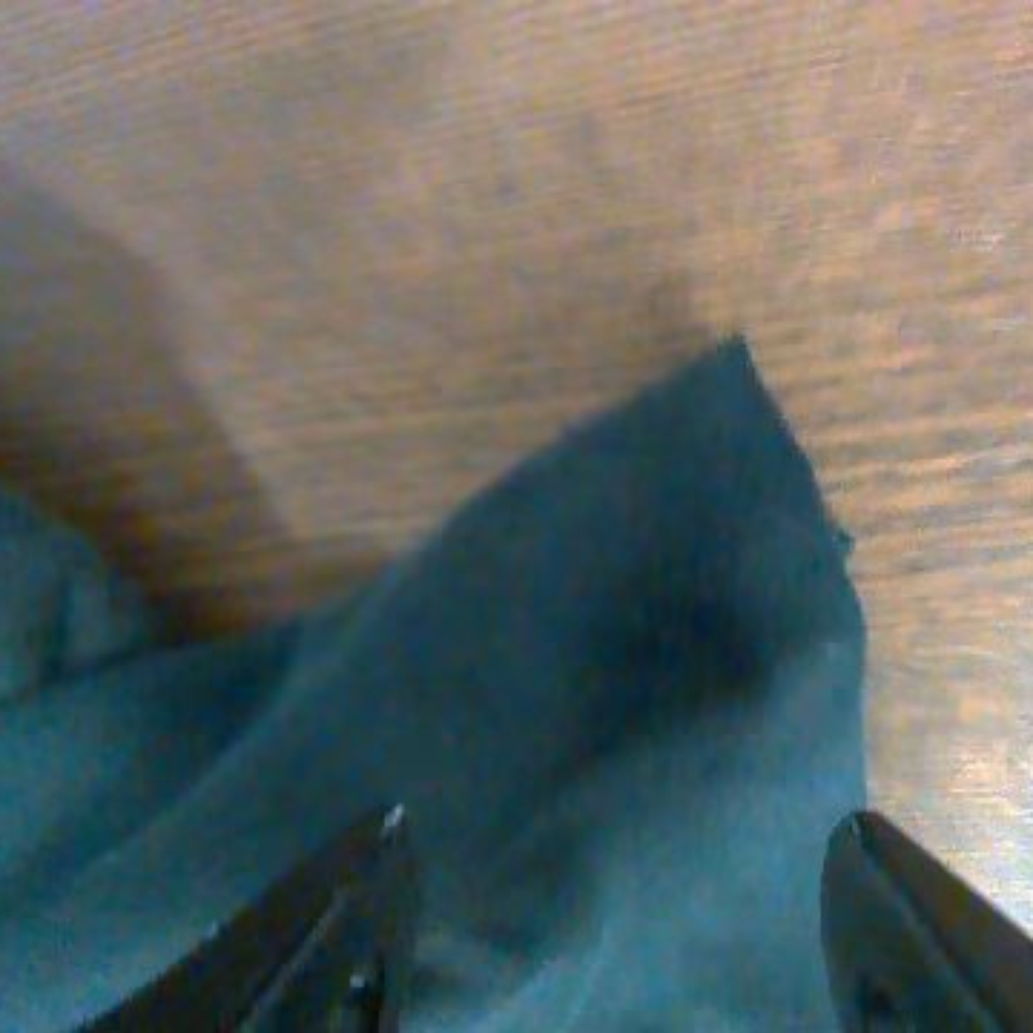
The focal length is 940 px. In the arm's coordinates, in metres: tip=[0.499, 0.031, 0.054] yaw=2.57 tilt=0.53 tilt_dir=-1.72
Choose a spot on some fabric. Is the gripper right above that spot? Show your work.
Fabric: at (24, 784)
Where the gripper would land: (693, 759)
Error right in the image ≈ -0.119 m
Error up in the image ≈ -0.010 m
Image right, in the arm's axes = (cos(yaw), sin(yaw)) = (cos(2.57), sin(2.57)) = (-0.841, 0.541)
Image up, in the arm's axes = (-sin(yaw), cos(yaw)) = (-0.541, -0.841)
Move = error right × image right + error up × image up = -0.119 × (-0.841, 0.541) + (-0.010) × (-0.541, -0.841) = (0.105, -0.056) m
Goal = tip + move = (0.499, 0.031) + (0.105, -0.056) = (0.604, -0.025) m
Distance to move = √(0.105² + (-0.056)²) = 0.119 m
Lined up (within 0.02 m)? 0.119 ≥ 0.02, so no
